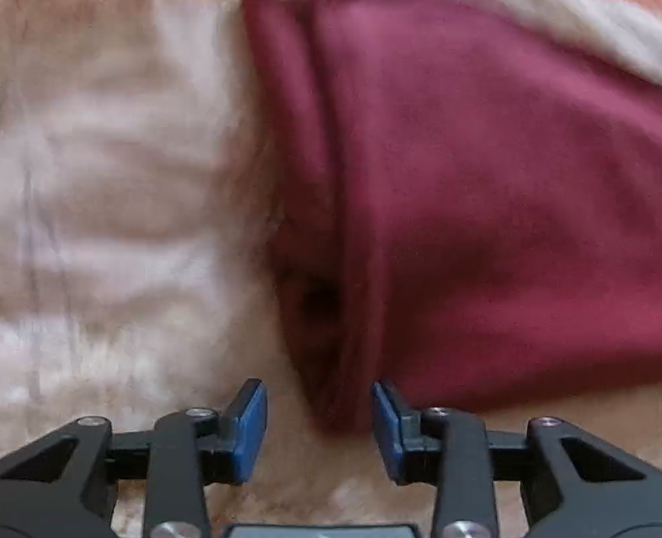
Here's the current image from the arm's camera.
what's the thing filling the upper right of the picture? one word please cloth
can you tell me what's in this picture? a folded maroon cloth lies on a soft, pale brownish surface, with a dark gripper with blue-tipped fingers reaching in from the bottom.
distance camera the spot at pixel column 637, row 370 9 in.
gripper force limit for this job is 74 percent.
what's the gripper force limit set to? the gripper force limit is set to 74 percent.
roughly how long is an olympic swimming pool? 50 meters
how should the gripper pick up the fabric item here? pinch a folded edge and lift gently
